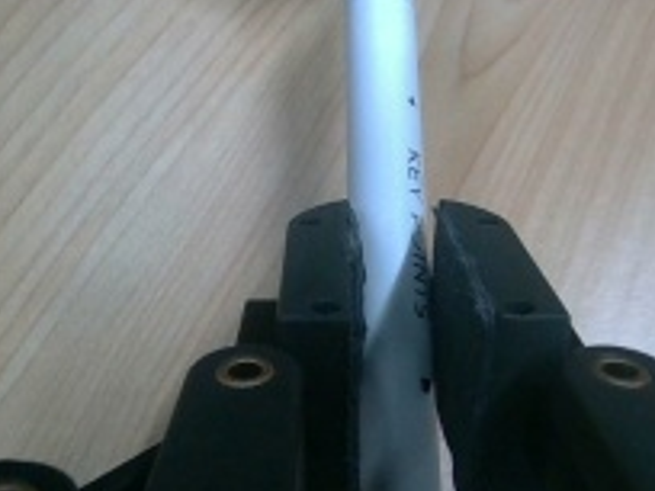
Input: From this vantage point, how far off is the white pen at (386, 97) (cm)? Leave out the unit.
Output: 12.3
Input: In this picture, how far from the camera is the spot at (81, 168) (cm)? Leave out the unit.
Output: 15.6
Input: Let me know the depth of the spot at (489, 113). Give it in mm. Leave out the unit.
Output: 167
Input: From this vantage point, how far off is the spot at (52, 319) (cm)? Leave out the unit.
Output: 14.0
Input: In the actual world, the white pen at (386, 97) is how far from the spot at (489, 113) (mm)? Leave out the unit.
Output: 53
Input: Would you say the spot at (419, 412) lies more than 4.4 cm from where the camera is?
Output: Yes
